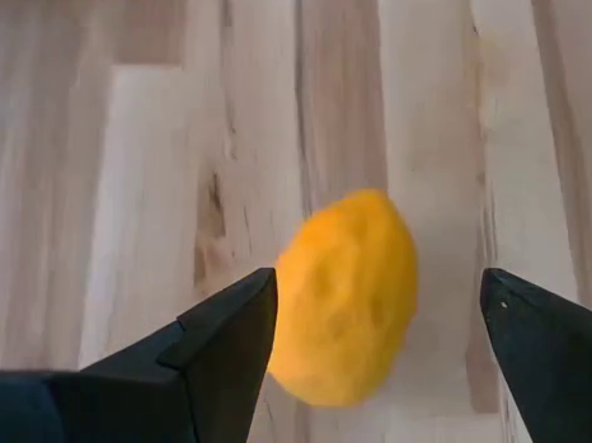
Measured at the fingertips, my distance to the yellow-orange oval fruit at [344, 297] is 0.024 m.
